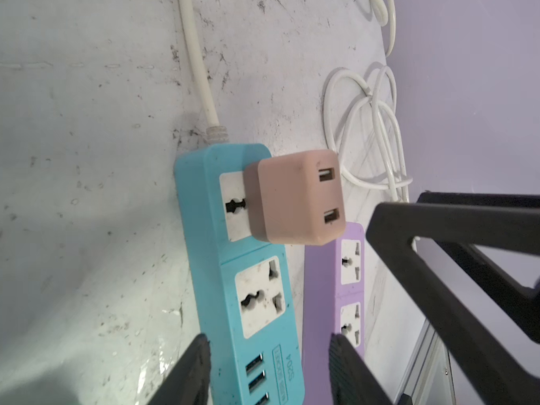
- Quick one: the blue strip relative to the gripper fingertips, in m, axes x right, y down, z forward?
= (-0.017, -0.003, 0.049)
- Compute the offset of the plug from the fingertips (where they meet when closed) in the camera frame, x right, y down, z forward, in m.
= (0.010, -0.050, 0.028)
